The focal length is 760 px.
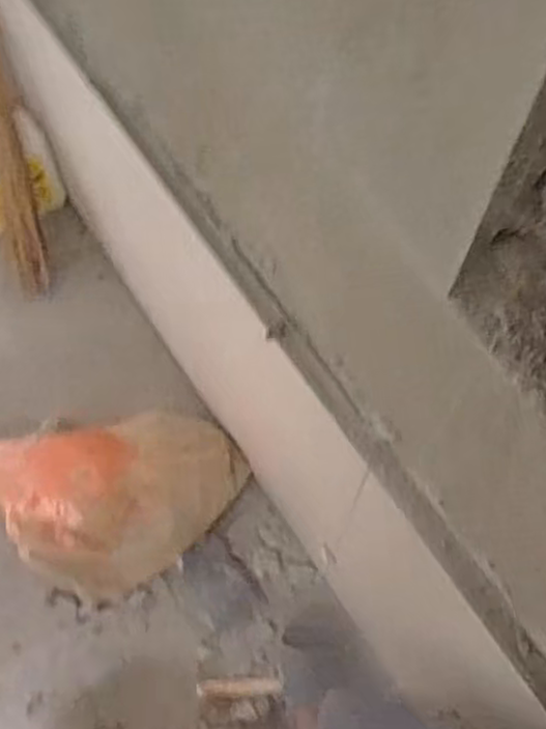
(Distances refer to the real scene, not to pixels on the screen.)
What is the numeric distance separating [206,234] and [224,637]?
69.4cm

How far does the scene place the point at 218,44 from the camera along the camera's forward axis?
2.080ft

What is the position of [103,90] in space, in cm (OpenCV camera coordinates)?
(-21.3, -34.4, 96.6)

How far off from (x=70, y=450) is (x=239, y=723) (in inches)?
19.93

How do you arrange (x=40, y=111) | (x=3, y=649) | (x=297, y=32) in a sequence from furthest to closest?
(x=40, y=111) → (x=3, y=649) → (x=297, y=32)

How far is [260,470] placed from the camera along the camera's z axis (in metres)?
1.330

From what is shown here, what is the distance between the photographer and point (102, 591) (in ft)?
4.119

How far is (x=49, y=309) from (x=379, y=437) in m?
1.048

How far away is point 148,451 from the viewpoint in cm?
120.5

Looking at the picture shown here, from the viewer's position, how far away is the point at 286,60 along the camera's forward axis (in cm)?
53.6

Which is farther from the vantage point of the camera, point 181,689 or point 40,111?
point 40,111

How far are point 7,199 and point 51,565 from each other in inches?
26.73

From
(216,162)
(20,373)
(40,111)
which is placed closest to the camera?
(216,162)

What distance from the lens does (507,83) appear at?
1.249 feet

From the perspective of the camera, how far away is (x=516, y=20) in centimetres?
36.0

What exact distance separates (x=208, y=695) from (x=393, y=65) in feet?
3.494

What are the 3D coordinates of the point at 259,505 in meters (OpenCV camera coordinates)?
(-0.023, 0.248, 1.344)

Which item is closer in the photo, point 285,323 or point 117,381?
point 285,323

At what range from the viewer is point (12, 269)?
155.2 cm

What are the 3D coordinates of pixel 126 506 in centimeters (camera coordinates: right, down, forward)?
(-22.7, 22.1, 120.0)

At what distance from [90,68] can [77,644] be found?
0.875m

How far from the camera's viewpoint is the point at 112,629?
1.257 meters

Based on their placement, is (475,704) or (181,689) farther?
(181,689)
